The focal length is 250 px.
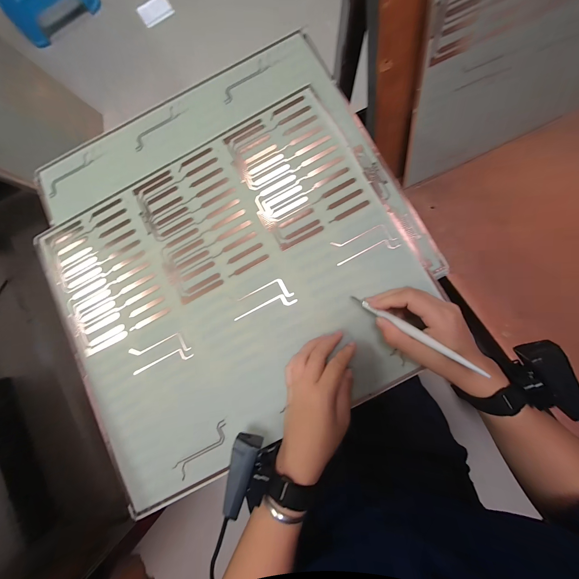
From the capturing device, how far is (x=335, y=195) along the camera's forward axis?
347mm

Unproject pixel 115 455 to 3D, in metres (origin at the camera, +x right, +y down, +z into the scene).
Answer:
(-0.231, 0.220, 0.325)

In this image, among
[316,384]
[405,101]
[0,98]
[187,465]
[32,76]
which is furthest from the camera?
[32,76]

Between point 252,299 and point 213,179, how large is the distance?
19.1 cm

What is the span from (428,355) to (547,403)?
0.116 m

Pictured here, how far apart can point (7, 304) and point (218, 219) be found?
1107mm

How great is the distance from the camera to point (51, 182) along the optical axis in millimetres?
394

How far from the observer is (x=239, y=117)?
15.13 inches

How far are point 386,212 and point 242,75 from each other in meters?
0.314

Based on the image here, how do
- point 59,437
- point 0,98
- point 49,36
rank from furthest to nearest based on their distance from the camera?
point 49,36 → point 59,437 → point 0,98

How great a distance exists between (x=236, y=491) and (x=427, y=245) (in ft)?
1.193

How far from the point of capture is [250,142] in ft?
1.200

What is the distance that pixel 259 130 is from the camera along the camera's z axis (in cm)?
36.9

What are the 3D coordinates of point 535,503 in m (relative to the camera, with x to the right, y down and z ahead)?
(0.278, 0.241, 0.277)

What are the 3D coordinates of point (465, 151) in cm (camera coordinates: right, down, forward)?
(42.9, -33.7, 59.8)

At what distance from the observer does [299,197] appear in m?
0.352

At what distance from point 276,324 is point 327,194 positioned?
0.195 metres

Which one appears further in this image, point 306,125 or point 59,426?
point 59,426

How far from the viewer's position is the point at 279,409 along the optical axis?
0.315 m

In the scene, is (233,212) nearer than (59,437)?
Yes

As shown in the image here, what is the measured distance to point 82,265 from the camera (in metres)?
0.363

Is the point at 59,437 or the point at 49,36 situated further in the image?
the point at 49,36

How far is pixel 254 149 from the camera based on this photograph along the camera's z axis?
36.5 cm
